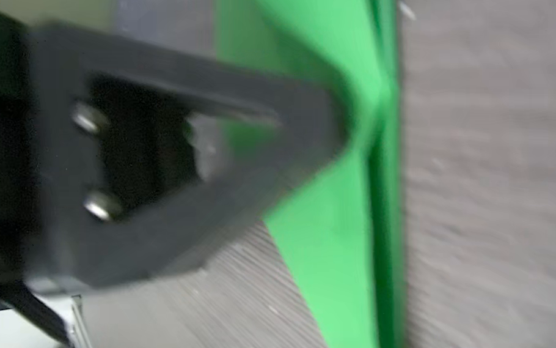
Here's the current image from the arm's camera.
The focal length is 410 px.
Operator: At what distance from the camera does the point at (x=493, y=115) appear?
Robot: It's roughly 0.077 m from the lens.
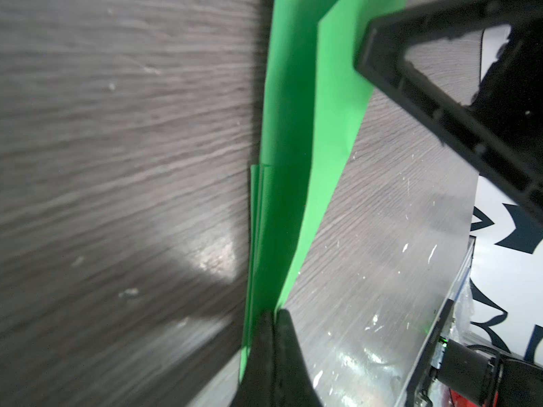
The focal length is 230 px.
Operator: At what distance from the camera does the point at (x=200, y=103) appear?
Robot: It's roughly 0.065 m from the lens.
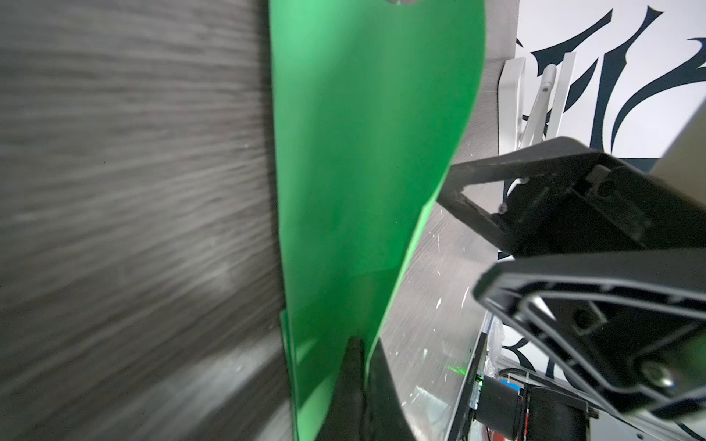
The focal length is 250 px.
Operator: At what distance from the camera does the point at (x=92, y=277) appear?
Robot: It's roughly 0.044 m from the lens.
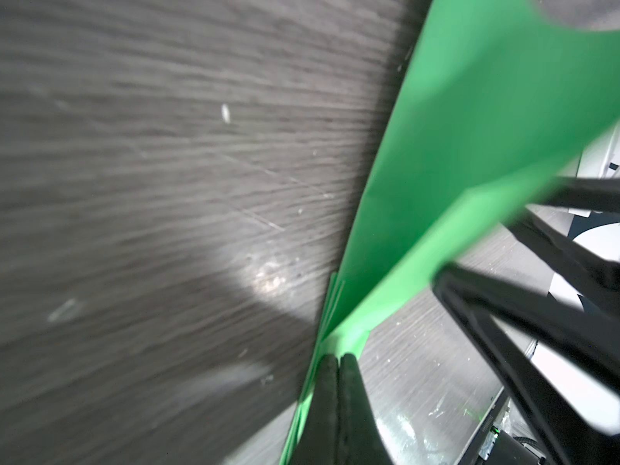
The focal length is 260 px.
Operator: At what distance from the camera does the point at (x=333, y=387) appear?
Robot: It's roughly 0.077 m from the lens.
